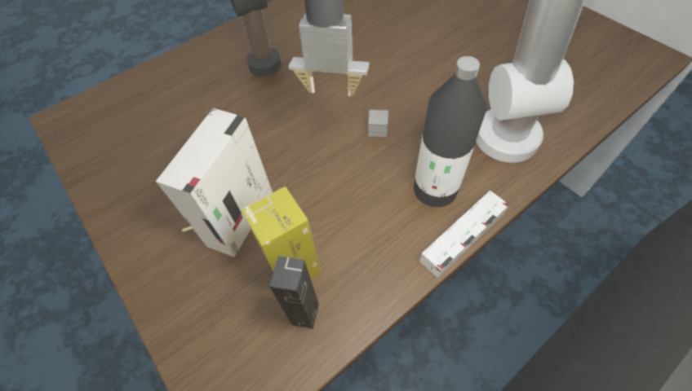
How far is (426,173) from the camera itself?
0.714 meters

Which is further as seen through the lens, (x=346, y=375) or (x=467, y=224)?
(x=346, y=375)

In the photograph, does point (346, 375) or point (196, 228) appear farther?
point (346, 375)

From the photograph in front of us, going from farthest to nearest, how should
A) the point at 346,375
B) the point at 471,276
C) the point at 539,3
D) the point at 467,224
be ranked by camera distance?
the point at 471,276
the point at 346,375
the point at 467,224
the point at 539,3

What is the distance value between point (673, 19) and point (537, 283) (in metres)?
0.827

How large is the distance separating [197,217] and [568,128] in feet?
2.584

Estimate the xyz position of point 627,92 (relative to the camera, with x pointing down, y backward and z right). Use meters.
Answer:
(-0.241, -0.929, 0.657)

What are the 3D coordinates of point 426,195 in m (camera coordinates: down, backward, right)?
(0.001, -0.763, 0.154)

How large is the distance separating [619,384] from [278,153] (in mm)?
696

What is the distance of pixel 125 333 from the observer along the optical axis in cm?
130.3

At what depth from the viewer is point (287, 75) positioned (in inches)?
39.83

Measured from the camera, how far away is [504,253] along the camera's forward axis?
4.579 ft

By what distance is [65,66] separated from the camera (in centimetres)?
205.8

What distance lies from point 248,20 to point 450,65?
19.61 inches

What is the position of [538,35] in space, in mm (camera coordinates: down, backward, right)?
(-258, -640, 310)

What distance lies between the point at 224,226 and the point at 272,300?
155 mm

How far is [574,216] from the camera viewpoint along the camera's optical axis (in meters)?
1.463

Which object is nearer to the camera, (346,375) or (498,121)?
(498,121)

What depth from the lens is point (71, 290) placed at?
1.392 m

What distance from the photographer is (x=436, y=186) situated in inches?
28.48

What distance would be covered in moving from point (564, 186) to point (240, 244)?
130.6cm

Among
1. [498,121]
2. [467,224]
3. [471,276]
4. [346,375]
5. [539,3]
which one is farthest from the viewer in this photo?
[471,276]

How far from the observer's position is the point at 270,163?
0.861m
